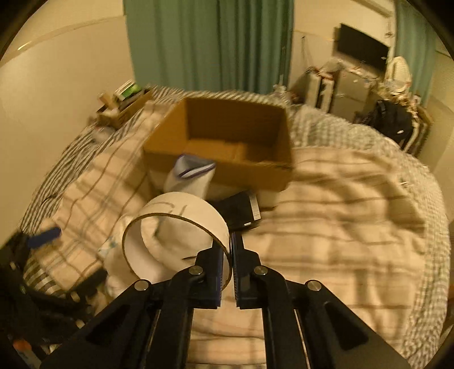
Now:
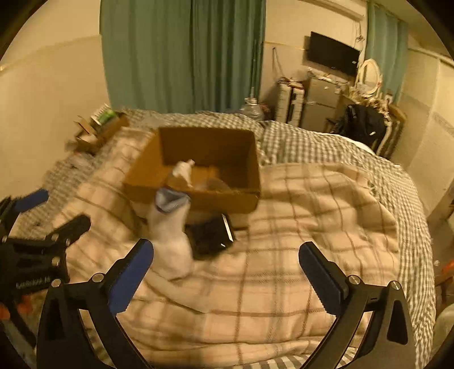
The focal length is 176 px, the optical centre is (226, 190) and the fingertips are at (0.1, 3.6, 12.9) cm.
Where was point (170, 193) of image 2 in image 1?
[192, 161]
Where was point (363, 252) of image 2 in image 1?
[391, 249]
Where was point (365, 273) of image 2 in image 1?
[393, 271]
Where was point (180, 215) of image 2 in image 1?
[202, 185]
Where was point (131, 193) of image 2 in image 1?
[150, 161]
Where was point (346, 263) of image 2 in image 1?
[375, 258]
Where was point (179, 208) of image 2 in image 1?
[202, 176]
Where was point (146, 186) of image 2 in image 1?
[167, 153]
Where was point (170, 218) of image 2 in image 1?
[190, 188]
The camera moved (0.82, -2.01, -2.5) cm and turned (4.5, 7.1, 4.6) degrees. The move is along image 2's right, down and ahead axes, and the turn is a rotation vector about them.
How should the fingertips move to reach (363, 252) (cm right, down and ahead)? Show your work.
In image 1: (391, 249)
Lens distortion: too large to triangulate
Estimated depth ≈ 20.6 cm
Right of the camera ≈ 22.0 cm
Down from the camera ≈ 10.1 cm
From the fingertips = (right, down, depth) − fingertips = (22.0, 10.1, 20.6) − (0.1, 3.6, 12.9) = (21.9, 6.5, 7.7) cm
If I closed now, would that point be between the fingertips? no
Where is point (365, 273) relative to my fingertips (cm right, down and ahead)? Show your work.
In image 1: (393, 271)
Lens distortion: too large to triangulate
Estimated depth ≈ 17.6 cm
Right of the camera ≈ 20.6 cm
Down from the camera ≈ 12.3 cm
From the fingertips = (right, down, depth) − fingertips = (20.6, 12.3, 17.6) − (0.1, 3.6, 12.9) = (20.5, 8.7, 4.7) cm
If I closed now, would that point be between the fingertips? no
